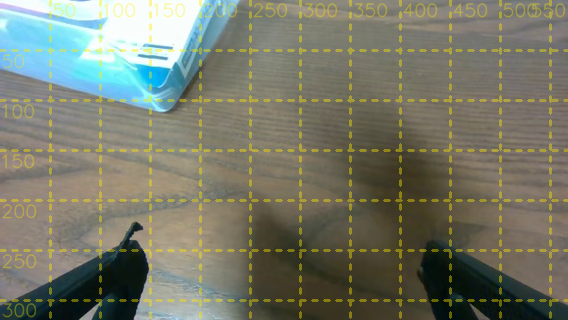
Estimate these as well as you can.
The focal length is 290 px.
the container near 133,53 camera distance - 21.1 cm
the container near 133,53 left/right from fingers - left: 11.0 cm
